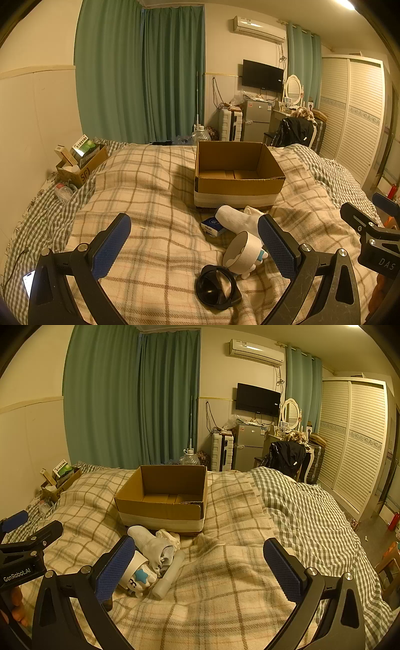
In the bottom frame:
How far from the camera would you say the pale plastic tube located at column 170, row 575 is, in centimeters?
24.3 cm
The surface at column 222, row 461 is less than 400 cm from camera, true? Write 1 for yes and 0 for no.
1
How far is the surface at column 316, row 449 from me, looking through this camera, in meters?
1.918 m
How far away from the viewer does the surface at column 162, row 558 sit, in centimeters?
25.8 cm
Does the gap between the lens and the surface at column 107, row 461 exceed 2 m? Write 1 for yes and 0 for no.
0
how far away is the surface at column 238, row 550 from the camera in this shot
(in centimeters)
23.9 cm
